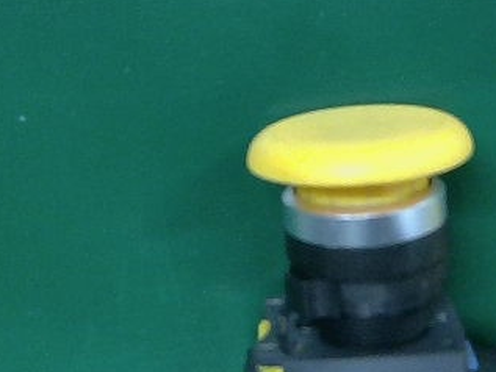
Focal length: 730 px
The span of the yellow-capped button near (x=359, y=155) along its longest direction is 4 centimeters.
